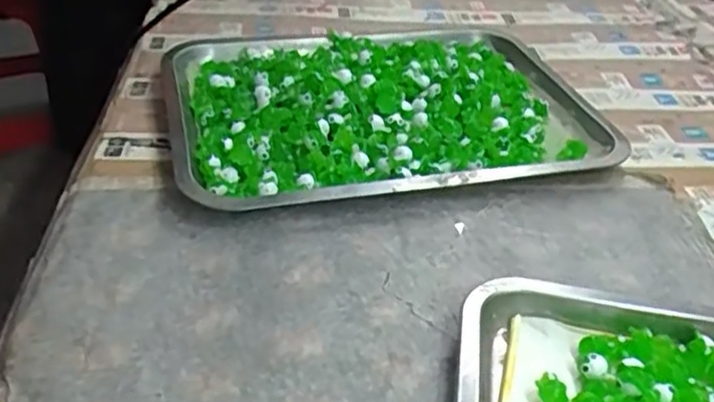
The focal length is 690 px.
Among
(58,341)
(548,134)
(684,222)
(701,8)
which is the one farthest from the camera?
(701,8)

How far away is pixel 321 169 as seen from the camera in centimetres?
49.1

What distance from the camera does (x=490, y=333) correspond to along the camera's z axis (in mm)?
396

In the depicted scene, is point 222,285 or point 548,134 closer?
point 222,285

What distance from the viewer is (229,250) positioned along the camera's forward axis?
0.445 meters

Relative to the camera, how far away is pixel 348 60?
23.85 inches

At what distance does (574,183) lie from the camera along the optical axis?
528 millimetres

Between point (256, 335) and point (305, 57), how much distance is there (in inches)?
12.19

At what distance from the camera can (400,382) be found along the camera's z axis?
36.9 cm

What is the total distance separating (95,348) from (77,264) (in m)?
0.069

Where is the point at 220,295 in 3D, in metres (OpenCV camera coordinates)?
(-0.083, 0.057, 0.417)

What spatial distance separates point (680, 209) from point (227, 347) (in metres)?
0.343

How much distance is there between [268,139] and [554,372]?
0.893 feet

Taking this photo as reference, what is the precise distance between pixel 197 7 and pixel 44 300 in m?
0.423

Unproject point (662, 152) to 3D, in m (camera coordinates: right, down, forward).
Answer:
(0.254, -0.040, 0.572)

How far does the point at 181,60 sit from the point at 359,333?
1.168ft

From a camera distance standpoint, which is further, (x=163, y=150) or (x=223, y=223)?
(x=163, y=150)

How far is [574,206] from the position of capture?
503mm

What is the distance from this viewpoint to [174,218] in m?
0.462

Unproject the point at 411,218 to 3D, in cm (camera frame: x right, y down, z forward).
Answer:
(3.8, 1.3, 48.5)

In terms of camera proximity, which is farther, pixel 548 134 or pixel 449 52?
pixel 449 52

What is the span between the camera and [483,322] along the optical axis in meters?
0.396

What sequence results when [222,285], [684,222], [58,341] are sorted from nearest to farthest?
[58,341] < [222,285] < [684,222]
